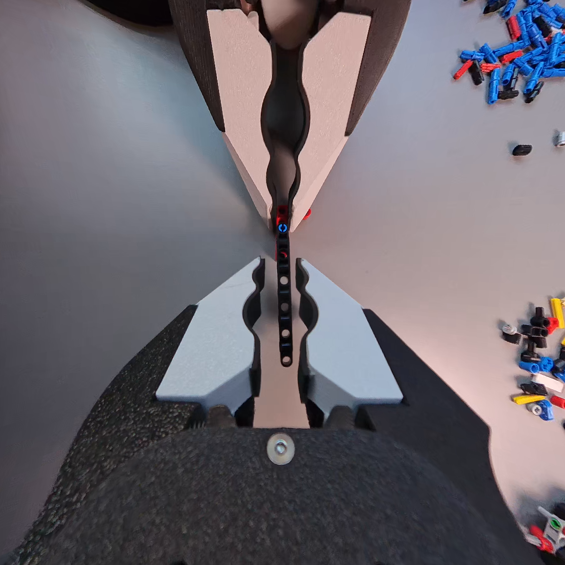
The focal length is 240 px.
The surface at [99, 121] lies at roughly 15.7 centimetres from the camera.
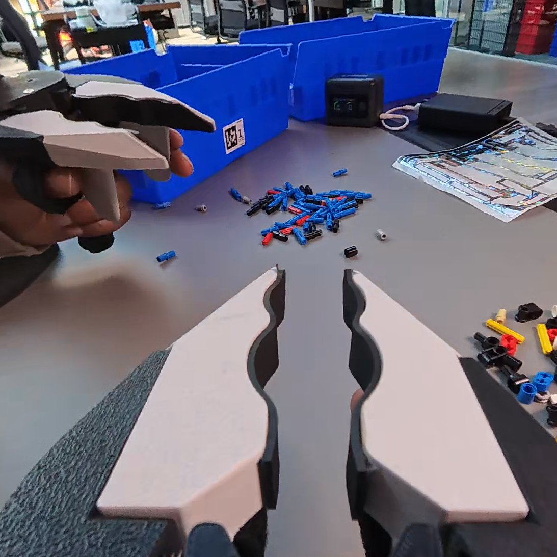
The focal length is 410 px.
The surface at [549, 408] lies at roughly 17.7 centimetres from the camera.
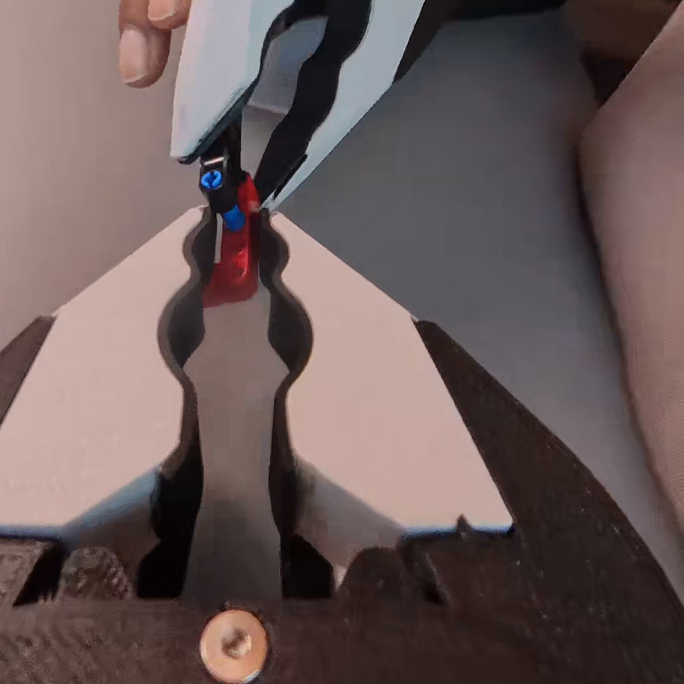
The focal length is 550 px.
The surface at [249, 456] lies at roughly 16.5 centimetres from the camera.
